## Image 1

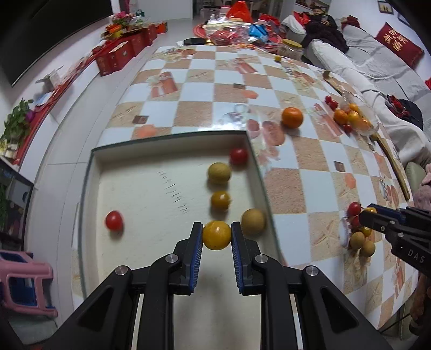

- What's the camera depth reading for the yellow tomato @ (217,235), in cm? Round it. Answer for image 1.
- 11 cm.
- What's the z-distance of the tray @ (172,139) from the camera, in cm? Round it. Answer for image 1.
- 20 cm.
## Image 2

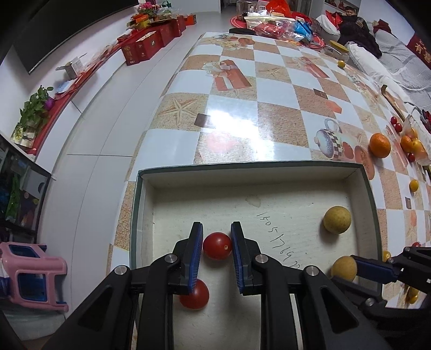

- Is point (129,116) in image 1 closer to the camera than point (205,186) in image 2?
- No.
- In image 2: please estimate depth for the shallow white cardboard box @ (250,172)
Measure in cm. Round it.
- 13 cm.
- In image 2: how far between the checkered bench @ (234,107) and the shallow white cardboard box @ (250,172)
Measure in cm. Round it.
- 11 cm.
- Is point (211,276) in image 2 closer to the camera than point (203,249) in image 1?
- Yes.
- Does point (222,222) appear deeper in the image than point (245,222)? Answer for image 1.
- No.
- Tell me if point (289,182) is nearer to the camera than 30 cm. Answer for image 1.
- Yes.
